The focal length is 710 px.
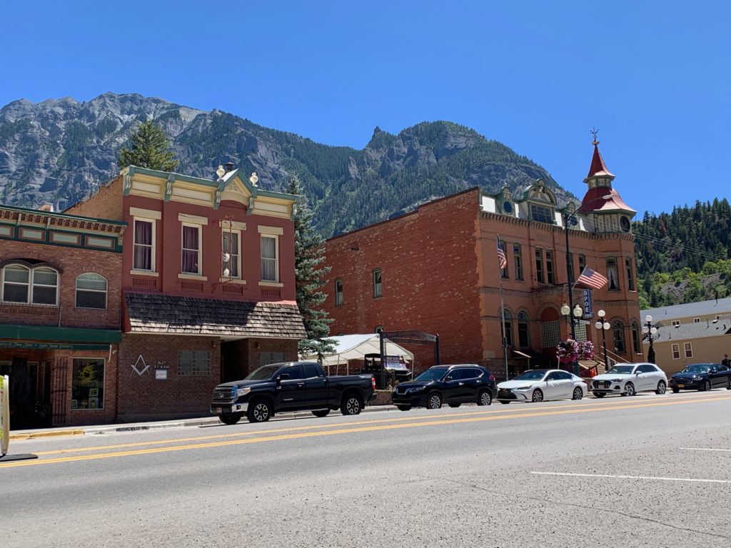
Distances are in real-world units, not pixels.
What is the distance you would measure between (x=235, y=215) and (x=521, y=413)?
1571 centimetres

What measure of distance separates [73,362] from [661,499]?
2171 centimetres

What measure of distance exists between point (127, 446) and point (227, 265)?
16.1 m

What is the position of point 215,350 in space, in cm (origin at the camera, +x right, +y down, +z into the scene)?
(-585, 300, 2795)

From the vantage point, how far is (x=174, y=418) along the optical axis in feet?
84.1

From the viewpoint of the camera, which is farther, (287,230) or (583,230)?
(583,230)

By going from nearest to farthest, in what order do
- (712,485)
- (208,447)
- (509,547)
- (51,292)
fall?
(509,547) < (712,485) < (208,447) < (51,292)

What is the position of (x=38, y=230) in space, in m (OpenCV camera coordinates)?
(-11.28, -1.49, 24.62)

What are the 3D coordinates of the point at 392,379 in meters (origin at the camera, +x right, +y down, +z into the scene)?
(1.29, 4.97, 33.50)

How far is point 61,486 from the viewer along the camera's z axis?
9062 mm

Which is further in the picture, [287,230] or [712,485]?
[287,230]

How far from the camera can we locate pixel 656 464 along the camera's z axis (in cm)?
1008

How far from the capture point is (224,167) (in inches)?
1310

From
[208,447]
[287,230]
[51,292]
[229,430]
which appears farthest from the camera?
[287,230]

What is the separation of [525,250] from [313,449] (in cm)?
3430

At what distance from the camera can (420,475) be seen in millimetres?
9422

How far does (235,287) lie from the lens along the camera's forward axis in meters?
29.2

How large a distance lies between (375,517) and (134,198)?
22.7 metres

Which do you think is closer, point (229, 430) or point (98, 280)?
point (229, 430)

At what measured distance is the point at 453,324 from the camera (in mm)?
42688

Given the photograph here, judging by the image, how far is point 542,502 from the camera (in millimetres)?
7578

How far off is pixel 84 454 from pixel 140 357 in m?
14.1

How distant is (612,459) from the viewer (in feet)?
35.1
